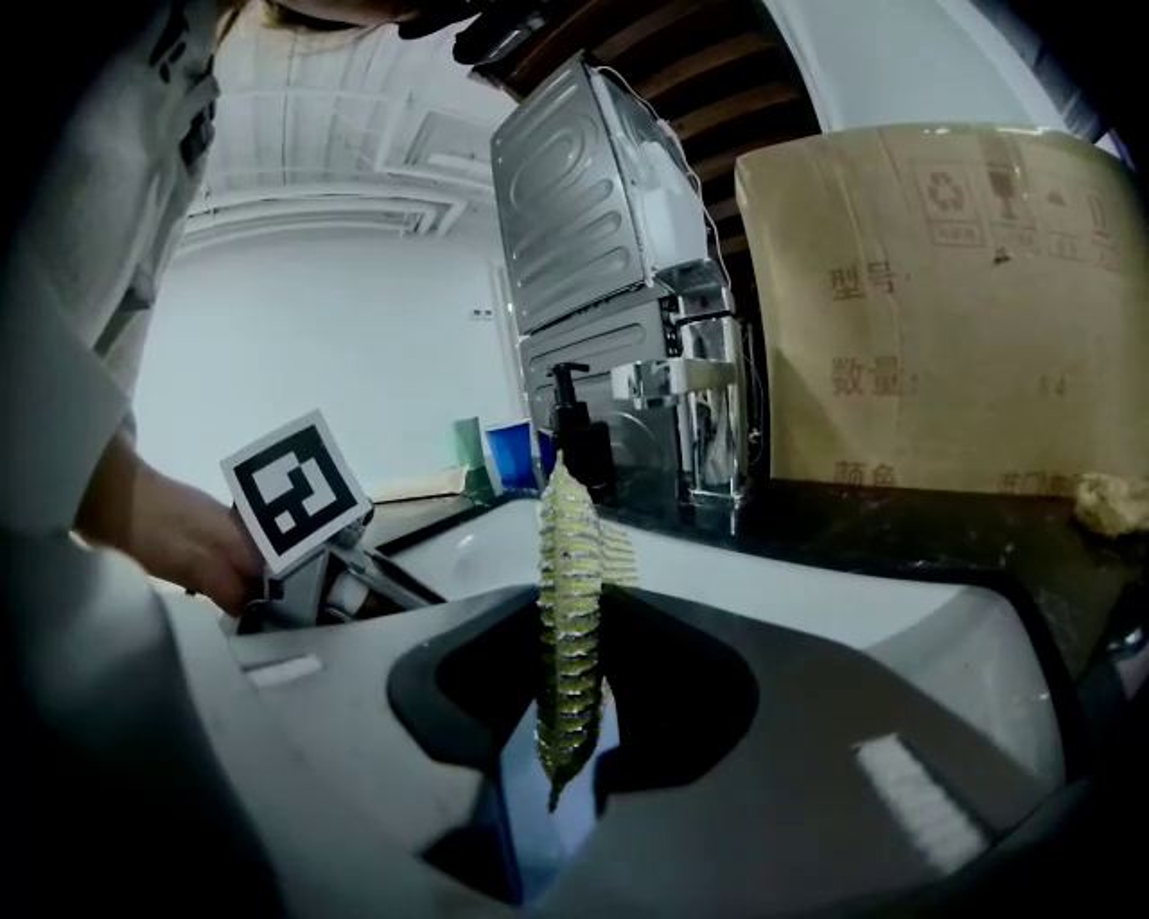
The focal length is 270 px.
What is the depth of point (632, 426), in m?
0.63
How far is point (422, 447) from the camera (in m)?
1.91
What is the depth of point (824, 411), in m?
0.19
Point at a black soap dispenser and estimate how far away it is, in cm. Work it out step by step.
Location: (584, 442)
Opposite edges: (553, 435), (608, 427)
Size in pixels = √((608 - 553)² + (435 - 427)²) = 56 px
Physical size ≈ 6.1 cm
Depth = focal length · physical size / size in pixels = 270 · 6.1 / 56 = 29.4 cm
